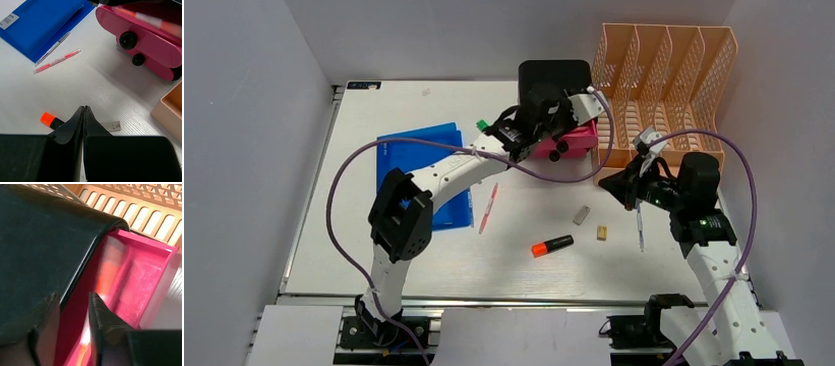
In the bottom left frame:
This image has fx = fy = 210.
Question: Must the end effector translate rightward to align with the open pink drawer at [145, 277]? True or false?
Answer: true

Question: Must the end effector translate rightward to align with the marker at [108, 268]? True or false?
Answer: true

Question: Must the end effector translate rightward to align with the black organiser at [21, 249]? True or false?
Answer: false

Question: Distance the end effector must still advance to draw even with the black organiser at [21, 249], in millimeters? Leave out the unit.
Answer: 87

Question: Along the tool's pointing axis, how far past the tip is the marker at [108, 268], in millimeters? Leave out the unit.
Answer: 58

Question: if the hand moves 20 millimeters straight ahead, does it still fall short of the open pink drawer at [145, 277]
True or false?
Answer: true

